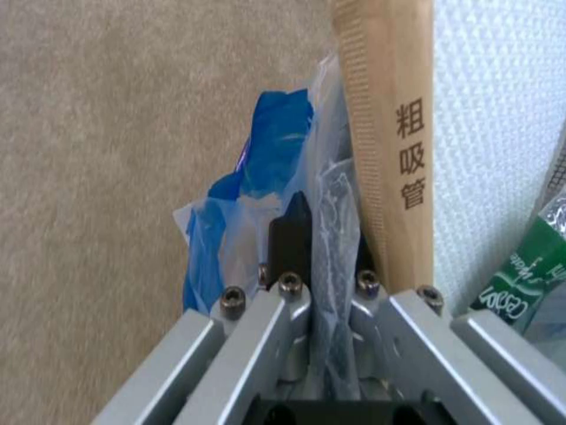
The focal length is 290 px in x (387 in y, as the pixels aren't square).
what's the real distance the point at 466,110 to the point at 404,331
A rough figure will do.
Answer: approx 3in
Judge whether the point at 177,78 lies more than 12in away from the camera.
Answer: yes
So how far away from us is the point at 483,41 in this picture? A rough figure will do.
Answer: 4in or so.
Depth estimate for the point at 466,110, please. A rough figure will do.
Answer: Somewhere near 4in.
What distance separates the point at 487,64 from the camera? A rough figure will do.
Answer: Around 4in.
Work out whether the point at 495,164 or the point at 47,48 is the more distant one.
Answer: The point at 47,48 is the farther one.
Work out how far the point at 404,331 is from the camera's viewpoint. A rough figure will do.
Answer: Close to 3in.
